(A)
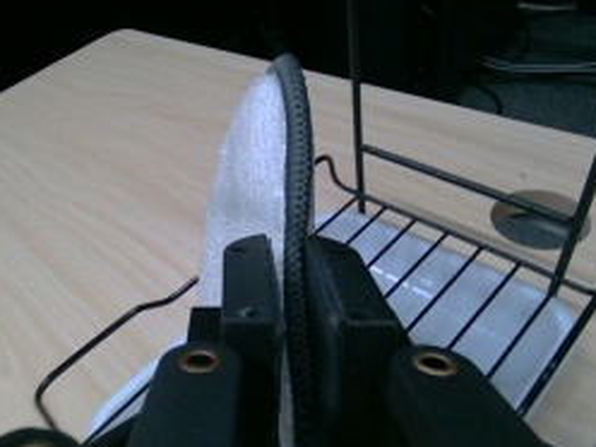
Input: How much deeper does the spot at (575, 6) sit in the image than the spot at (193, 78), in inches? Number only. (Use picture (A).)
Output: 45
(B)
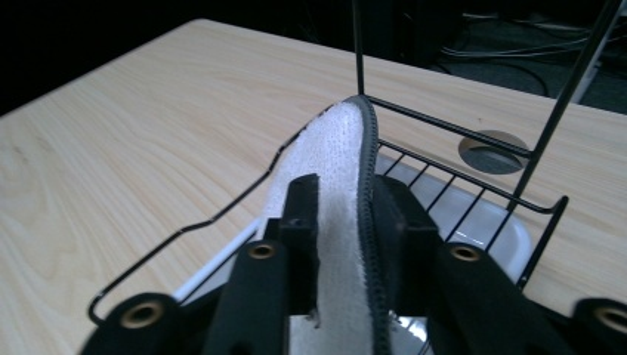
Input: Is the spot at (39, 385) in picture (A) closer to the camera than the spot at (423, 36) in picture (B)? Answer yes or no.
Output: Yes
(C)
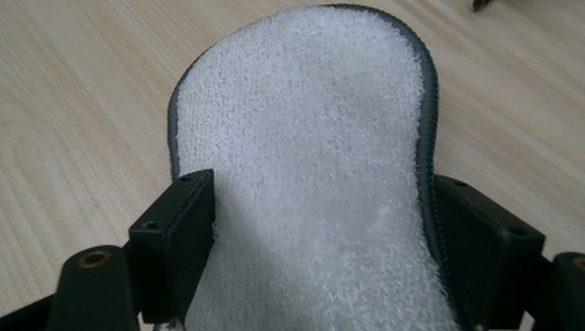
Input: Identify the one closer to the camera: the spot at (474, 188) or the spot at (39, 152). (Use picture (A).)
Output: spot at (474, 188)
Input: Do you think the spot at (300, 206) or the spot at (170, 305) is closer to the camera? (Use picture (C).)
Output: spot at (170, 305)
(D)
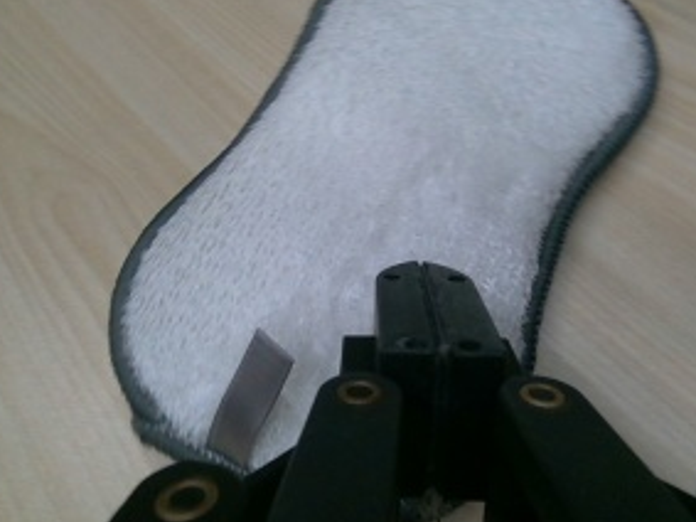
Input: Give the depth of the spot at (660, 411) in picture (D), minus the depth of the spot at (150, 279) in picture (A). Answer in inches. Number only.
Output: -8
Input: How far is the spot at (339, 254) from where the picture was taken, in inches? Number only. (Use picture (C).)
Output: 3
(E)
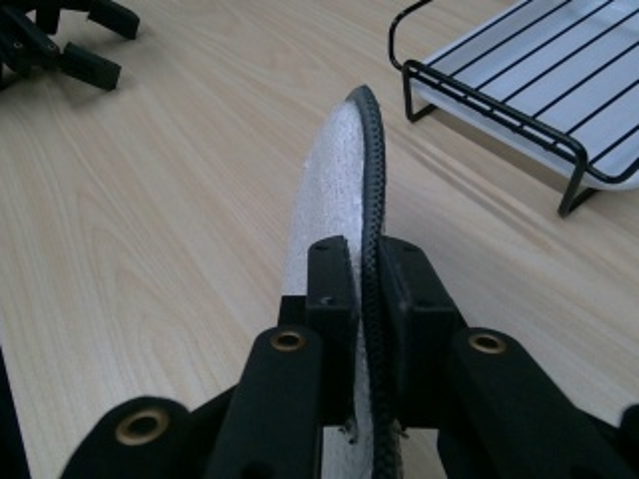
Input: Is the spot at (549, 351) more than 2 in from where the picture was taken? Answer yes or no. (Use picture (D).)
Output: Yes
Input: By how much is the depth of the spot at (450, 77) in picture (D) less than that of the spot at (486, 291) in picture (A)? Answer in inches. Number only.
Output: 4
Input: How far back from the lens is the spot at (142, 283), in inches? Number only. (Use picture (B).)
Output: 9
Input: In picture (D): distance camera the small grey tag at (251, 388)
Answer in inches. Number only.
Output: 5
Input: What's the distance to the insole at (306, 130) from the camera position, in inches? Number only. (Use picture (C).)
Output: 4
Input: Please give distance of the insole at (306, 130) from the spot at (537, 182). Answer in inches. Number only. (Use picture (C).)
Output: 3
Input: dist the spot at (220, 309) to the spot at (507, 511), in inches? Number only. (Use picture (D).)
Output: 4
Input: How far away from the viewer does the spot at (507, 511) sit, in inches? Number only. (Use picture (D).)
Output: 3
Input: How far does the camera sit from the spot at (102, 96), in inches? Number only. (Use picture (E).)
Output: 14
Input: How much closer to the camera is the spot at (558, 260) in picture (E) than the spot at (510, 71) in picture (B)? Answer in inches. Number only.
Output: 42
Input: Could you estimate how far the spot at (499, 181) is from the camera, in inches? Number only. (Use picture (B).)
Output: 9
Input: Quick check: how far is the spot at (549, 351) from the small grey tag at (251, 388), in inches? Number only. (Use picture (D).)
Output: 3
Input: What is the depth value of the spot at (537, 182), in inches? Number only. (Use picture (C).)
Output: 5
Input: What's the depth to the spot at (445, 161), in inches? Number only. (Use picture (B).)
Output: 10
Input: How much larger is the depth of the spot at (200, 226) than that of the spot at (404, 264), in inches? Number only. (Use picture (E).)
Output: 6
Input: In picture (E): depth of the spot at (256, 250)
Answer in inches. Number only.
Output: 9
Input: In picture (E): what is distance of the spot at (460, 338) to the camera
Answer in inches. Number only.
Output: 3
